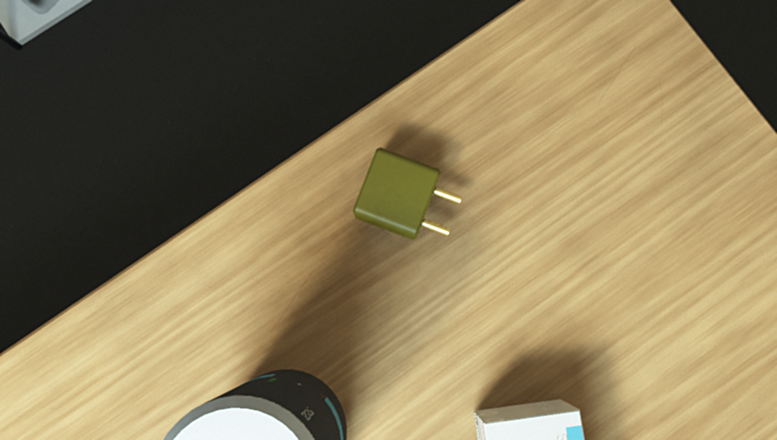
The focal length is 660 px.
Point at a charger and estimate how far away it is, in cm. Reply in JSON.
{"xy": [399, 194], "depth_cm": 35.4}
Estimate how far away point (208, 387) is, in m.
0.366
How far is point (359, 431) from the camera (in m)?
0.362
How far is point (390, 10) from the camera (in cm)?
130.8
